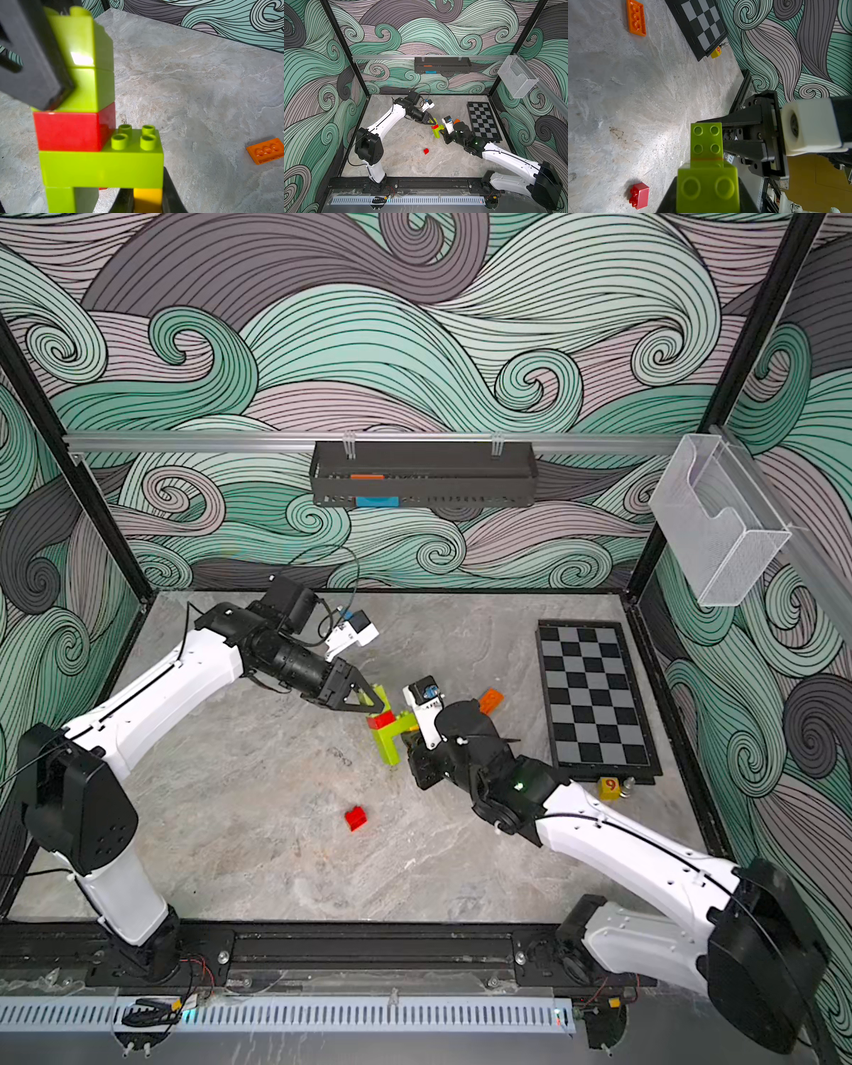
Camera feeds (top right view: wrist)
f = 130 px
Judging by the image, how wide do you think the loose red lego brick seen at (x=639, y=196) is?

3.0 cm.

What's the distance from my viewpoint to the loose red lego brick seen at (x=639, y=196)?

24.1 cm.

